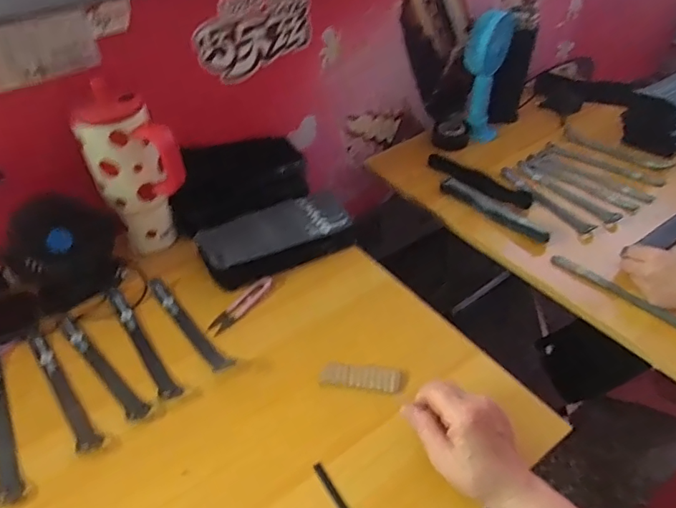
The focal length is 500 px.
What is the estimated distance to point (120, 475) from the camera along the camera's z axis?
48.9 cm

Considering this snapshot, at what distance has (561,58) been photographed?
1.15 metres

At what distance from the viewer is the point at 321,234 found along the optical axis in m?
0.69

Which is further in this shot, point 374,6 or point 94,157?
point 374,6

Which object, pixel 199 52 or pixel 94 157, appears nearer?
pixel 94 157

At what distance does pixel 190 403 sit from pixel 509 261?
19.61 inches

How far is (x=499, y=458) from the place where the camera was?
43.1 centimetres

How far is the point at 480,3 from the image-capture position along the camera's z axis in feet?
3.03

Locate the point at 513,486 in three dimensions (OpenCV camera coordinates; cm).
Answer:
(14.7, 19.5, 42.2)

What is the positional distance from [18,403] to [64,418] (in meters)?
0.06

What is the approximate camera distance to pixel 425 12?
0.87 metres

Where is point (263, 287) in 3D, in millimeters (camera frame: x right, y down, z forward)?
(-97, 44, 651)

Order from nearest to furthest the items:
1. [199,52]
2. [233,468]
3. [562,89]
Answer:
[233,468], [199,52], [562,89]

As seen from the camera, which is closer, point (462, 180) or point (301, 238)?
point (301, 238)

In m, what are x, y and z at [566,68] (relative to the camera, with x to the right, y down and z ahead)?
(0.532, -0.431, 1.192)

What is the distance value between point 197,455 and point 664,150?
0.94m

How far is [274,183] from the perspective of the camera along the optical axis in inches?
30.78

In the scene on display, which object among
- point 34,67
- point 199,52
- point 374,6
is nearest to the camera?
point 34,67

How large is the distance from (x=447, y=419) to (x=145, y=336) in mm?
375

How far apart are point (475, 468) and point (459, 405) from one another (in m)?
0.05

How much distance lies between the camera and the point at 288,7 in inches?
28.21

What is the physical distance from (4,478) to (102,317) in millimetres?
206

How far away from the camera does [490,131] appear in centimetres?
100.0
